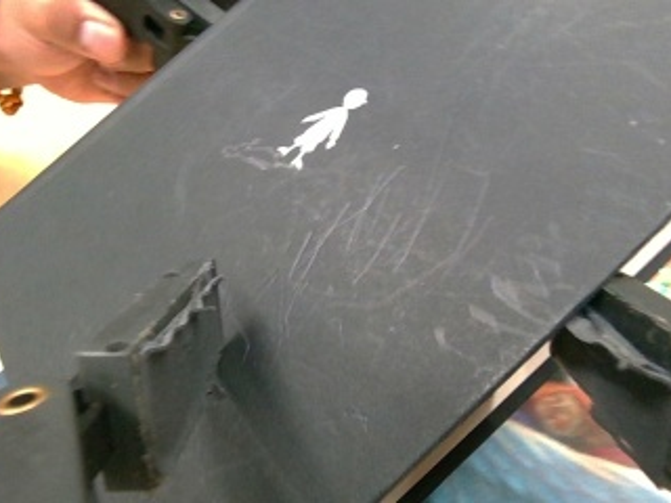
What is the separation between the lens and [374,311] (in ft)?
0.363

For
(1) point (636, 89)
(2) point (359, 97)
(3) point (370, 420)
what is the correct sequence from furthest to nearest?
(2) point (359, 97)
(1) point (636, 89)
(3) point (370, 420)

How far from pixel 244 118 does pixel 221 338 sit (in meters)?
0.078

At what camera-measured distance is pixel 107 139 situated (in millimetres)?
165

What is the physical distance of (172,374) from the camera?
0.245 ft

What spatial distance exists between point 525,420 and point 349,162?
9.5 centimetres

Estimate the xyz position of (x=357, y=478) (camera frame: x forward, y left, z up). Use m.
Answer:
(0.085, -0.004, -0.042)

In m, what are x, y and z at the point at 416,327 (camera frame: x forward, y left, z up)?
(0.105, -0.019, -0.018)

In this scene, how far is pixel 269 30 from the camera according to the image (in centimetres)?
15.6

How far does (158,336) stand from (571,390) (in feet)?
0.422

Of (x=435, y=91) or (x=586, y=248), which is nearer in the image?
(x=586, y=248)

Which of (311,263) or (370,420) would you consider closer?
(370,420)

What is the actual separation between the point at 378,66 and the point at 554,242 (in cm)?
7.3

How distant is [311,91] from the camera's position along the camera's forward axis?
140 millimetres

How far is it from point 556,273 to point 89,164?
15.5 centimetres

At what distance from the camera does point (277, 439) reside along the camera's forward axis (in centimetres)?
9.2

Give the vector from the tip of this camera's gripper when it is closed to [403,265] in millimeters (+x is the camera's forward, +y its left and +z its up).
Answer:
(-1, -5, 3)

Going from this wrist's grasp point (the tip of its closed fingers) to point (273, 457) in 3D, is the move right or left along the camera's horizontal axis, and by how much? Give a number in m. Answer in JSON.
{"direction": "left", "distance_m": 0.024}

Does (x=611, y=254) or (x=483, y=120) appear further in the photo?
(x=483, y=120)

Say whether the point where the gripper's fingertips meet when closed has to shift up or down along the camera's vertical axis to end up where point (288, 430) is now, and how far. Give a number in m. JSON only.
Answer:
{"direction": "down", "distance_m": 0.029}

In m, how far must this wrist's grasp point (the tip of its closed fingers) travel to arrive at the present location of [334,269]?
0.013

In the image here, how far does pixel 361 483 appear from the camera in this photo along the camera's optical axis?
3.40 inches

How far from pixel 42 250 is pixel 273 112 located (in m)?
0.091

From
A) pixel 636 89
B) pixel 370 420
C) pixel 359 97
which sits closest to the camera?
pixel 370 420

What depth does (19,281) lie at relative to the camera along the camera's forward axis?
0.498 feet

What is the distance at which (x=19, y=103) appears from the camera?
0.266 m

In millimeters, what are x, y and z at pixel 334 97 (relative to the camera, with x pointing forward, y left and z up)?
(136, 0, 46)
